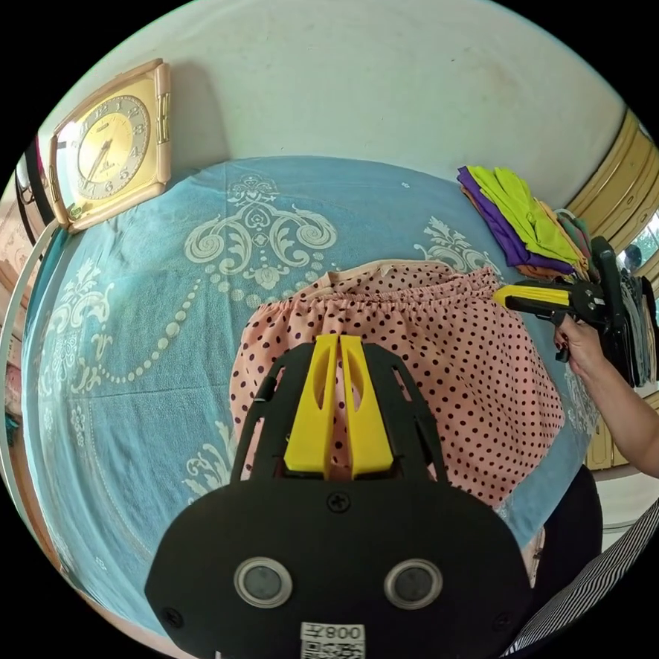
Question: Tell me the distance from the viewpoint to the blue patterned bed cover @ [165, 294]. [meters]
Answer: Approximately 0.250 meters.

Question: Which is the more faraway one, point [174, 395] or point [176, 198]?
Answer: Point [176, 198].

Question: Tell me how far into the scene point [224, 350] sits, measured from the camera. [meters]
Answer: Depth: 0.231 meters.

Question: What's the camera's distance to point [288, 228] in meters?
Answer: 0.333 meters, roughly.

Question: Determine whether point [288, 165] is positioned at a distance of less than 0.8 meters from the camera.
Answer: yes

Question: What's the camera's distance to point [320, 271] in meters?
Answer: Around 0.303 meters.

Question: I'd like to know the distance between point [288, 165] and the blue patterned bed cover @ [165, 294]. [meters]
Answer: Close to 0.428 meters.

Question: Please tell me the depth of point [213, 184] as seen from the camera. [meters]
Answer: Approximately 0.367 meters.

